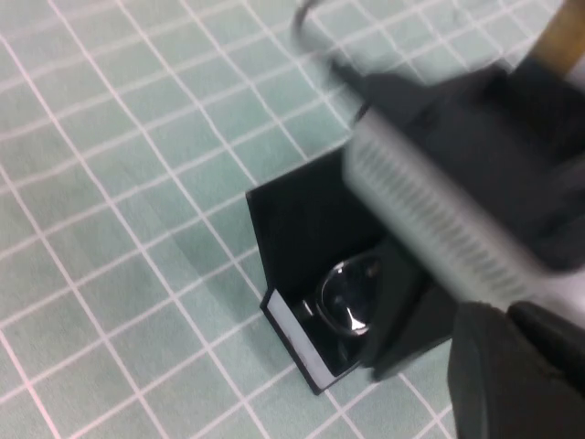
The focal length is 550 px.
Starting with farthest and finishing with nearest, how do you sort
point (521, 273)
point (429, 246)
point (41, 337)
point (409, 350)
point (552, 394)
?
point (41, 337)
point (409, 350)
point (429, 246)
point (521, 273)
point (552, 394)

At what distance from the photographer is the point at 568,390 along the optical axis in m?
0.08

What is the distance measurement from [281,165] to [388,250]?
0.20m

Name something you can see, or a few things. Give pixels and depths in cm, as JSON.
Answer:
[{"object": "case", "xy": [293, 220], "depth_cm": 32.6}]

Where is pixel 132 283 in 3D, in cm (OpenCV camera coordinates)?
(-10.1, 3.6, 35.8)

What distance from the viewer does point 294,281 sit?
0.34 m

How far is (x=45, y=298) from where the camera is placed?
1.125ft

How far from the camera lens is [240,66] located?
18.04 inches

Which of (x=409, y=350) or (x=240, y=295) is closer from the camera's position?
(x=409, y=350)

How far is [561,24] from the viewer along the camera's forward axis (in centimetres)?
18.5

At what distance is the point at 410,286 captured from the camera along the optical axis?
0.740 feet

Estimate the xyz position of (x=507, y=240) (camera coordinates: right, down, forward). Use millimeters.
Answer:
(51, 3, 130)

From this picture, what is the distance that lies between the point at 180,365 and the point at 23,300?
0.10 m

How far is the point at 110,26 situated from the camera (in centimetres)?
44.5

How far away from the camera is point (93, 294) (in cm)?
35.0

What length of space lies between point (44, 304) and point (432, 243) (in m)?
0.28

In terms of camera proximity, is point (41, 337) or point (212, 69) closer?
point (41, 337)

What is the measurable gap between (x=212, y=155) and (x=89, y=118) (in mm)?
92
